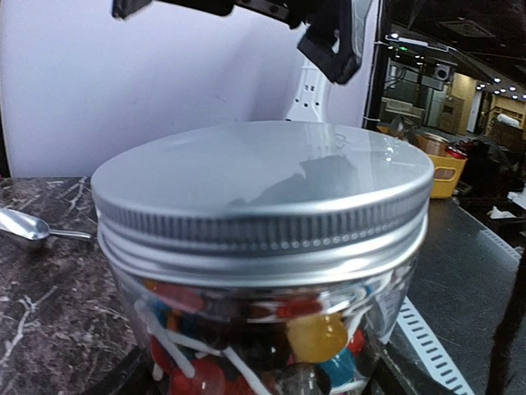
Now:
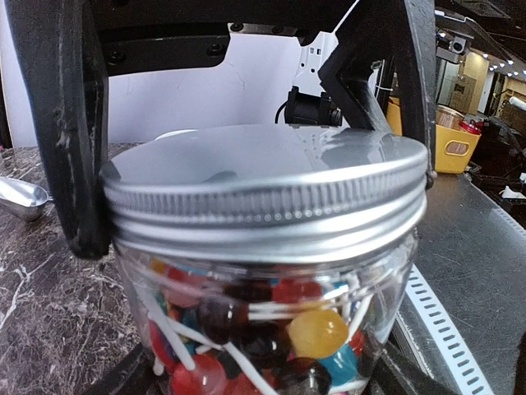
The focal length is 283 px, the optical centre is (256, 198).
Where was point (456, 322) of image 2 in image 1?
[444, 343]
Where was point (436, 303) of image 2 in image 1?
[423, 326]
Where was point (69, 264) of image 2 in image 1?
[73, 296]
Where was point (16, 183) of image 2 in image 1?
[17, 216]
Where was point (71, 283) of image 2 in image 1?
[76, 314]
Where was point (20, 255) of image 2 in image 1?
[24, 286]
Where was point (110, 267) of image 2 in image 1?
[112, 299]
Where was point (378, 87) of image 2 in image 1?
[366, 118]
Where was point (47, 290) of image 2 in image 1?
[52, 320]
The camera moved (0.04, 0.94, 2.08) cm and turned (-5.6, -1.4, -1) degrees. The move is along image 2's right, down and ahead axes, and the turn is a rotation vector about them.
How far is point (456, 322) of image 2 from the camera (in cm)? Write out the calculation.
In image 1: (444, 343)
Lens distortion: too large to triangulate
Depth ≈ 23.0 cm
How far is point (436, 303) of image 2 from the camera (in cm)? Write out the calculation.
In image 1: (423, 326)
Lens distortion: too large to triangulate
Depth ≈ 25.6 cm
